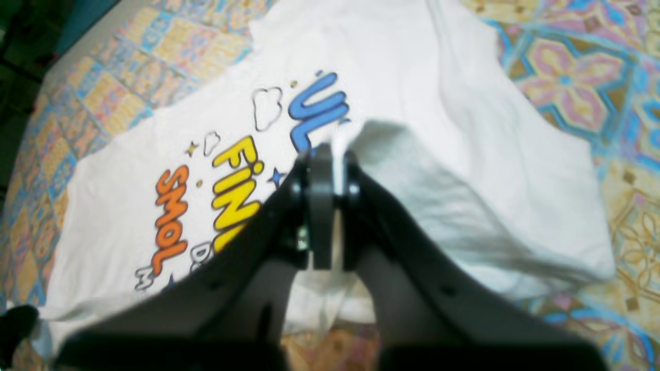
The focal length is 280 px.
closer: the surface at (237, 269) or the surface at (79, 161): The surface at (237, 269)
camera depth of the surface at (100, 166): 52.2 cm
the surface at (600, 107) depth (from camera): 20.1 cm
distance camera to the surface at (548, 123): 21.2 cm
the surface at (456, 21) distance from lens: 27.6 cm
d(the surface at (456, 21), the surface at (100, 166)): 61.7 cm
